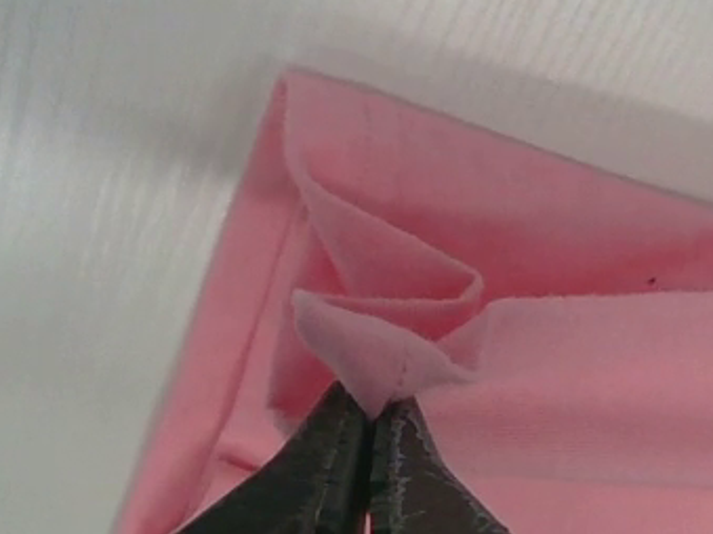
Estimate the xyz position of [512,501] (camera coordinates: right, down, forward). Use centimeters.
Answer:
(3.9, 5.9, 22.5)

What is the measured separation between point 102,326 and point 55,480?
4.3cm

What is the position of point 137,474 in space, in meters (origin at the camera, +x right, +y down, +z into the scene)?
(-0.051, 0.049, 0.219)

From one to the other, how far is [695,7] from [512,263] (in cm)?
6.7

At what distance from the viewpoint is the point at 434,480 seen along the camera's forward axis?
3.96 inches

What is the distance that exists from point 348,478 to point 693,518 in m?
0.170

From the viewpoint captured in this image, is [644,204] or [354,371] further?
[644,204]

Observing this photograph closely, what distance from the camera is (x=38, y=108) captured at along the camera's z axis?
18.0 centimetres

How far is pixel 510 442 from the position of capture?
213mm

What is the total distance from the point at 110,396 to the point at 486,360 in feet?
0.281

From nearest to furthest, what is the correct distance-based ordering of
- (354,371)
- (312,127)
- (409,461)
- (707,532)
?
(409,461), (354,371), (312,127), (707,532)

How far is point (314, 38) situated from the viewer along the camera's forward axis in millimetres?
180

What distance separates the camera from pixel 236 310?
0.202 m

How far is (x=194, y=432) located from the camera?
0.703 feet

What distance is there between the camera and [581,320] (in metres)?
0.203

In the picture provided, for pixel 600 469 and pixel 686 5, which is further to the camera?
pixel 600 469

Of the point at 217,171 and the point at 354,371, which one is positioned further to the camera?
the point at 217,171

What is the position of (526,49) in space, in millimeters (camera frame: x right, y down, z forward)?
(36, -45, 185)

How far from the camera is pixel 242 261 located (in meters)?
0.198

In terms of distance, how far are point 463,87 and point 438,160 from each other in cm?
1.6

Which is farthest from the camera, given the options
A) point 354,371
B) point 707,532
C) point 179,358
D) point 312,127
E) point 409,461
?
point 707,532

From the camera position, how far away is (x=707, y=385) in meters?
0.214
